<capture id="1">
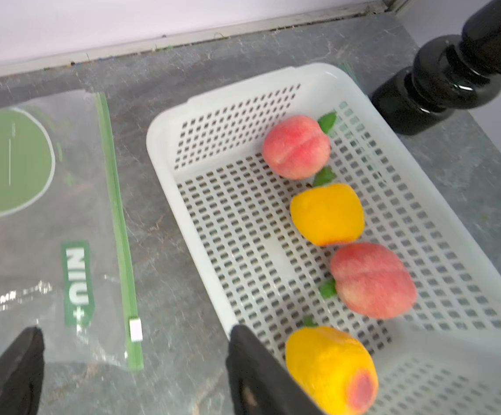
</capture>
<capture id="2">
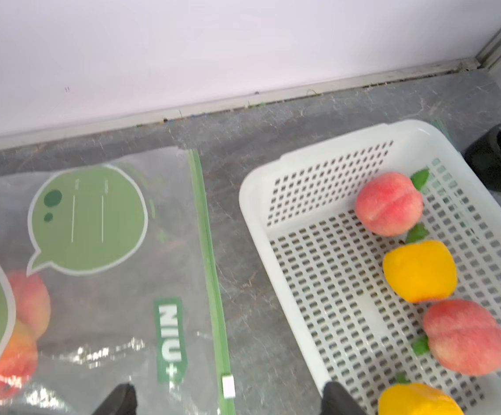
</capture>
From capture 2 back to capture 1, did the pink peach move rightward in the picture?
no
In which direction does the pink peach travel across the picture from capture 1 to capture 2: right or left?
right
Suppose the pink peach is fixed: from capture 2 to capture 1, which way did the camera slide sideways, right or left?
right
